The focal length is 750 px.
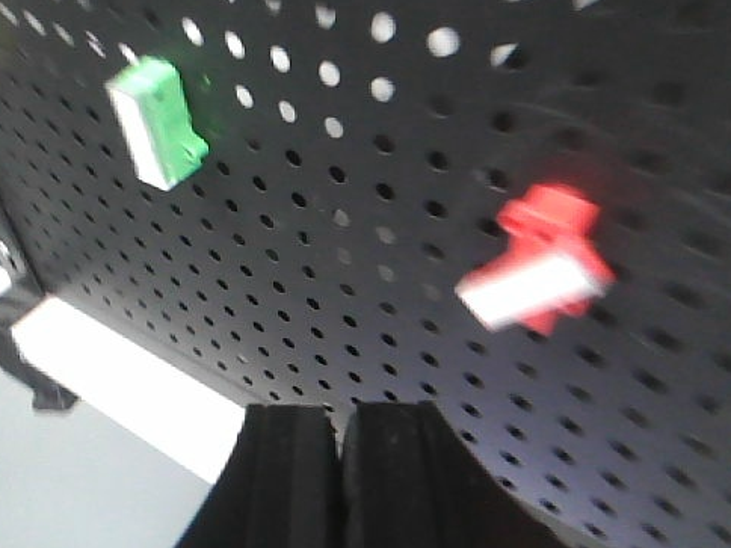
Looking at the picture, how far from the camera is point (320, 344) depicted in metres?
0.294

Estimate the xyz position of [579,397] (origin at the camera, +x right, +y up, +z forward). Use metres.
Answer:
(0.065, -0.038, 0.232)

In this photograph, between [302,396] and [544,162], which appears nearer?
[544,162]

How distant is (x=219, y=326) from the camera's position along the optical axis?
1.101 feet

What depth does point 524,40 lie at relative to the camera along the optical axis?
0.172m

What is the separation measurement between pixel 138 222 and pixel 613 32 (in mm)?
225

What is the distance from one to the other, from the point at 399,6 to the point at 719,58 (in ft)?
0.241

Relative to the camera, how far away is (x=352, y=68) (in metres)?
0.203

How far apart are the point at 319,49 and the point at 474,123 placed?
0.049 m

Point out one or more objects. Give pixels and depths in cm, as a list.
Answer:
- red switch (539, 266): 19.0 cm

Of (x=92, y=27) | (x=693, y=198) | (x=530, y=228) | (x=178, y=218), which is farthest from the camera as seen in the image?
(x=178, y=218)

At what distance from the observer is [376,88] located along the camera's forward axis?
20.3cm

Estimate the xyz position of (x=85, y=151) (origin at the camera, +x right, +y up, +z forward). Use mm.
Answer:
(-119, 52, 313)

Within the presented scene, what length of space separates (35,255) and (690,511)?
1.135ft

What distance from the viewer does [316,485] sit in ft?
0.293

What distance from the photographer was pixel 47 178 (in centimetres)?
35.0

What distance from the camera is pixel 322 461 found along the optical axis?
9.4 cm

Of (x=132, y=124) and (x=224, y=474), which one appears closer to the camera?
(x=224, y=474)
